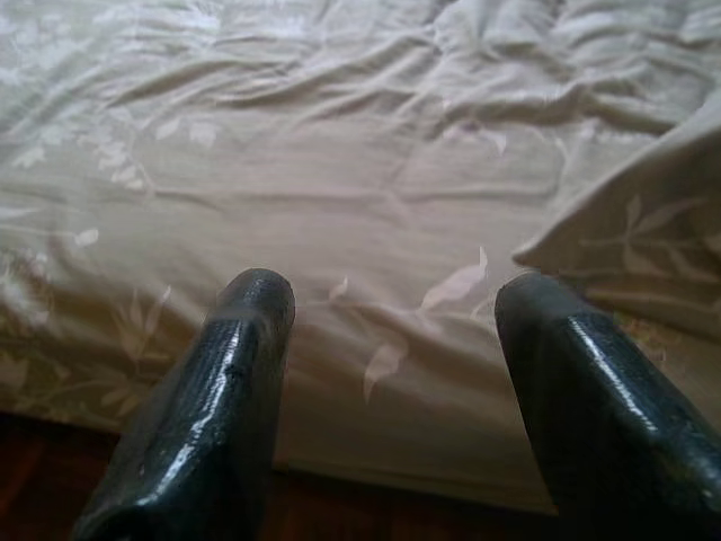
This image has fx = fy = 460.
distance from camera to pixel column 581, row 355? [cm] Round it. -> The camera is 7 centimetres from pixel column 581, row 355.
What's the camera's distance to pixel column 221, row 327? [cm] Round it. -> Approximately 7 centimetres.
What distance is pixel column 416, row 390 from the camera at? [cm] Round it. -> Around 33 centimetres.
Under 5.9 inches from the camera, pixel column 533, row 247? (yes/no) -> no
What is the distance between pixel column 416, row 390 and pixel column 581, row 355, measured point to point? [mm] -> Close to 269 millimetres.
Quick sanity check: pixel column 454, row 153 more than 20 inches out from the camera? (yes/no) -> no
